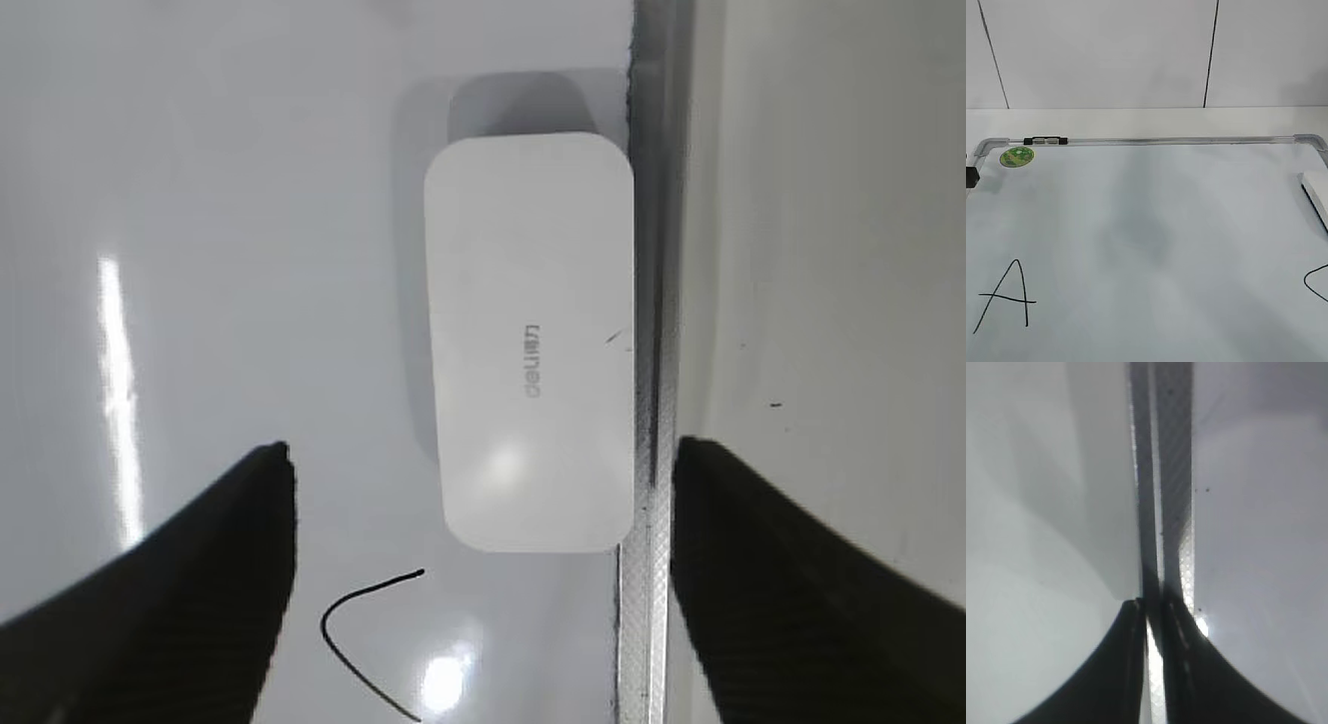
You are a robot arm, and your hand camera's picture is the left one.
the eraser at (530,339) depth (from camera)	21.3 centimetres
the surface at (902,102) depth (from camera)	22.4 centimetres
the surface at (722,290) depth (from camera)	24.2 centimetres
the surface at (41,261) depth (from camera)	25.9 centimetres
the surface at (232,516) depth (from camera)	9.3 centimetres
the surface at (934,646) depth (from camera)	6.7 centimetres
